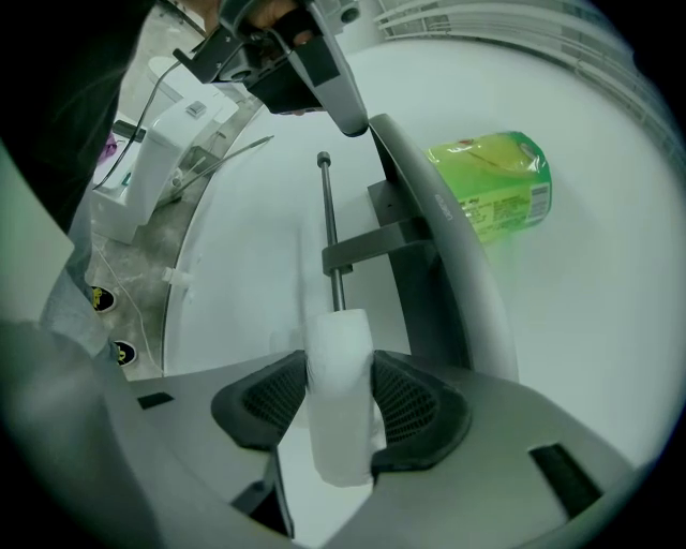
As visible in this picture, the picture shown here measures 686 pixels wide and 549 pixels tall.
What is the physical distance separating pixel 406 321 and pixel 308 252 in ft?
0.546

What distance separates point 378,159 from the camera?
0.241 metres

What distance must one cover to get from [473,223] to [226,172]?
47.09 inches

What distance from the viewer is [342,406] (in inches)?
3.18

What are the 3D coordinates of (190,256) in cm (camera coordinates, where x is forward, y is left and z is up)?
(57.0, 67.8, 6.7)

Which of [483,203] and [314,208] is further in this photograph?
[314,208]

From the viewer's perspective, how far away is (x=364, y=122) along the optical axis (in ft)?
0.320

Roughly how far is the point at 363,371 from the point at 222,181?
1094 mm

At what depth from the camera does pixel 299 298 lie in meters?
0.222

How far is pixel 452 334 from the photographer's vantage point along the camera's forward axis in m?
0.125

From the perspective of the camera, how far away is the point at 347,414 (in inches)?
3.10

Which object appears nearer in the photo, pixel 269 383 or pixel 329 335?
pixel 269 383

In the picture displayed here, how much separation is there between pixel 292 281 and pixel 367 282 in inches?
4.60

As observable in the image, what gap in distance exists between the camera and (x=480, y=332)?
0.170 feet

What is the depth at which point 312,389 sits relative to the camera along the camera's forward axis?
9.0 cm

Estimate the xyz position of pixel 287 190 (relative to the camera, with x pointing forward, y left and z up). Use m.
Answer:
(0.331, 0.120, 0.182)

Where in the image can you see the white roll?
[341, 429]

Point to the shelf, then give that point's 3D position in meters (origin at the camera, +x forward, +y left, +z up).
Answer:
(450, 248), at (0.068, -0.052, 0.011)

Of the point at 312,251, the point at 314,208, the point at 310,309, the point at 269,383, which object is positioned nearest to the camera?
the point at 269,383
